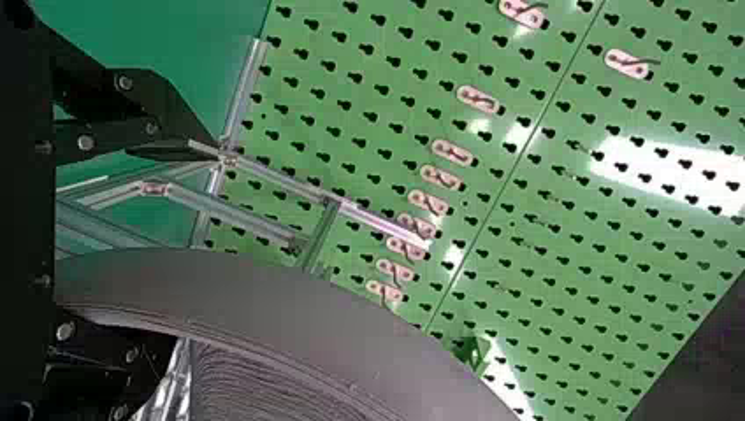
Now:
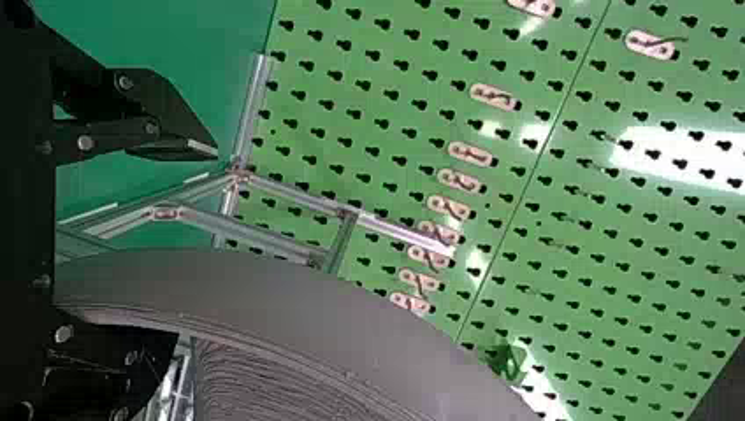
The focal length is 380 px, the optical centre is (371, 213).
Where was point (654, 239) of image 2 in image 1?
[615, 246]
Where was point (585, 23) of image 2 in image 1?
[570, 37]
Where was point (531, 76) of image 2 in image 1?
[516, 83]
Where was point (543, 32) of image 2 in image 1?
[530, 42]
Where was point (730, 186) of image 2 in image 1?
[687, 202]
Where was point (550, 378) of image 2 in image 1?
[511, 369]
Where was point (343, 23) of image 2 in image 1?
[340, 15]
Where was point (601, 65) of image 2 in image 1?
[581, 79]
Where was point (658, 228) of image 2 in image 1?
[619, 236]
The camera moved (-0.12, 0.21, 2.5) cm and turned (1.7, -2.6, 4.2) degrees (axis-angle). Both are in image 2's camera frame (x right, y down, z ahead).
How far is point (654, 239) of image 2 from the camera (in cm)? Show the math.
Match in image 1: (615, 246)
Lens distortion: small
Without the rotation = (615, 246) rotated by (-1.7, 2.6, -4.2) degrees = (643, 239)
Parallax in x = 643 − 654 = -11 px
Pixels from centre = 643 − 371 = 272 px
Depth = (focal length × move right − pixels from centre × move ahead) / parallax = (380 × (-0.12) − 272 × 2.5) / (-11) = (-45.6 − 680) / (-11) = -725.6 / (-11) = 66.0 cm
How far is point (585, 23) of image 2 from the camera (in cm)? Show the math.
Match in image 1: (570, 37)
Lens distortion: small
Without the rotation = (570, 37) rotated by (-1.7, 2.6, -4.2) degrees = (576, 32)
Parallax in x = 576 − 585 = -9 px, too small to triangulate
Depth by eye ≈ 59.5 cm
